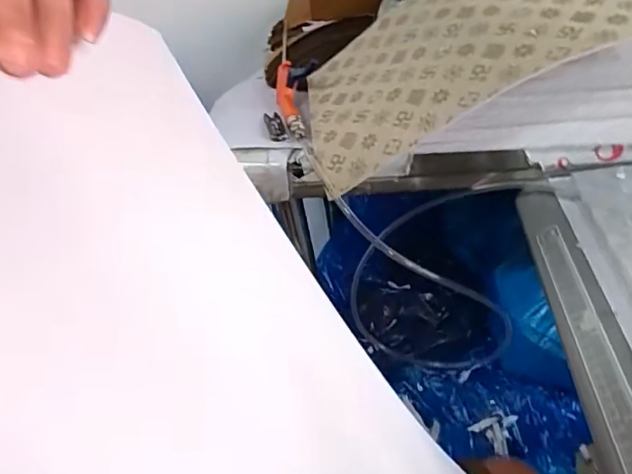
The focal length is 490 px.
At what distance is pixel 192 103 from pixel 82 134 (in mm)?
90

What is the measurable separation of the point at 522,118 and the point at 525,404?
587mm

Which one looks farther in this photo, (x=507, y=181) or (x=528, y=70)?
(x=507, y=181)

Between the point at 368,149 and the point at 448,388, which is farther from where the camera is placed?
the point at 448,388

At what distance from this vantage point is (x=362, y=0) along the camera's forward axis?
0.74 meters

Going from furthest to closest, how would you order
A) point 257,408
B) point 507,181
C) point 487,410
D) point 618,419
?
point 487,410 > point 507,181 > point 618,419 > point 257,408

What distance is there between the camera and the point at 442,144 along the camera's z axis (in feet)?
1.82

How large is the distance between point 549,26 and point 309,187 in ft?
1.06

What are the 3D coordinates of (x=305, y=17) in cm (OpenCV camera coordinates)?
(-1.6, -37.6, 82.5)

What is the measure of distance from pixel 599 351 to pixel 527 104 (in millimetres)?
276

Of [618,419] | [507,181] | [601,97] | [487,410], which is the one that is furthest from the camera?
[487,410]

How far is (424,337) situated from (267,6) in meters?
0.73

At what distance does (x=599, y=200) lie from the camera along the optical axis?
0.48m

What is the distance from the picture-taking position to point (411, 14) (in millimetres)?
620

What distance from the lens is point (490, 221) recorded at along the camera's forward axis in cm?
97.7

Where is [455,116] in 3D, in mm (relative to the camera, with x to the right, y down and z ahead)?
(143, -124, 490)

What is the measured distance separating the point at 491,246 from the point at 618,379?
65.9cm

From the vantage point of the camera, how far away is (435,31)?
22.37 inches

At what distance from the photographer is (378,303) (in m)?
0.98

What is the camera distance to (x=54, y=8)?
22.5 cm

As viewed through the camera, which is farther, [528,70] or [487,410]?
[487,410]

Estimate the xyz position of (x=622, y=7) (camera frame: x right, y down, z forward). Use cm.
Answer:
(30.5, -22.8, 45.8)

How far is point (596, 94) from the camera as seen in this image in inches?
19.96
